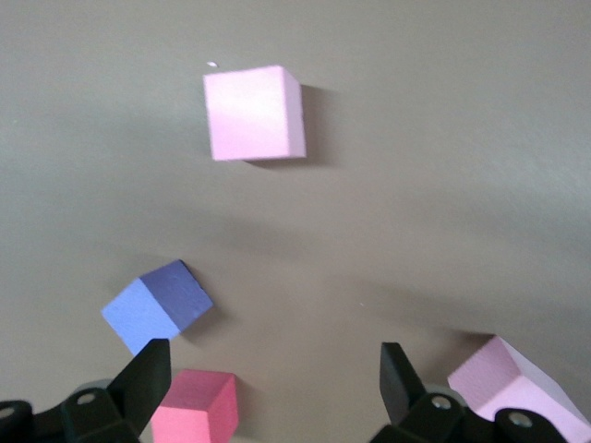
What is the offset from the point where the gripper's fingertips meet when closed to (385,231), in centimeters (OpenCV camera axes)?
(8.6, -5.7, 14.5)

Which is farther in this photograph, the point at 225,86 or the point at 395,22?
the point at 395,22

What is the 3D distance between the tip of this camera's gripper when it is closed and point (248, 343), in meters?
0.207

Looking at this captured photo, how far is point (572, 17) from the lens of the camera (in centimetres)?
25.3

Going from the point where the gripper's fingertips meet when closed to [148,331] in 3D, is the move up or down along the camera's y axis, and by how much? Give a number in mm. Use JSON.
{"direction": "down", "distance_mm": 31}

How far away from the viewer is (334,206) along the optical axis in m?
0.316

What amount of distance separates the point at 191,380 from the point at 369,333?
188 mm

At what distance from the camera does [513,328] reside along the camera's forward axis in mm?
300

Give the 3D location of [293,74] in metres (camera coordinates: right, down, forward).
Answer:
(-0.004, -0.129, 0.303)

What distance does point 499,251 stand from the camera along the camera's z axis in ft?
0.958

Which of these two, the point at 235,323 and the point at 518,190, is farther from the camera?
the point at 235,323

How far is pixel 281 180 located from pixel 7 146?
30.9 cm

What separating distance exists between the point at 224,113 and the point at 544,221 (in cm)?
26.1

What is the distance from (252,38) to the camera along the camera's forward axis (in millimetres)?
306

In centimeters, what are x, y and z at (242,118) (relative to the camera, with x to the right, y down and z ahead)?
(-4.0, -7.7, 25.8)

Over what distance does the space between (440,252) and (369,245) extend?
0.059 meters

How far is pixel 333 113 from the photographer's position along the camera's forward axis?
302 mm

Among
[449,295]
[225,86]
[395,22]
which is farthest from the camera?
[449,295]

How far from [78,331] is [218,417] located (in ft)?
0.663

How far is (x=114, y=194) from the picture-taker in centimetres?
36.5

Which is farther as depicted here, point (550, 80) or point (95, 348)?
point (95, 348)

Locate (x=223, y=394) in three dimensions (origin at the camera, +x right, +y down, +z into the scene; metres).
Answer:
(-0.073, 0.164, 0.345)

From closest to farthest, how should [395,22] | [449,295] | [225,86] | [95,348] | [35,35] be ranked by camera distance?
[225,86] < [395,22] < [449,295] < [35,35] < [95,348]

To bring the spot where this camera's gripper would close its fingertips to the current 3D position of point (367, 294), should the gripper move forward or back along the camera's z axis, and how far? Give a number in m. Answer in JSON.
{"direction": "forward", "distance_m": 0.159}

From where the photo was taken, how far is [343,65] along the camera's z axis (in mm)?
293

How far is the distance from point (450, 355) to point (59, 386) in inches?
17.62

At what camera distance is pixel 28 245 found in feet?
1.322
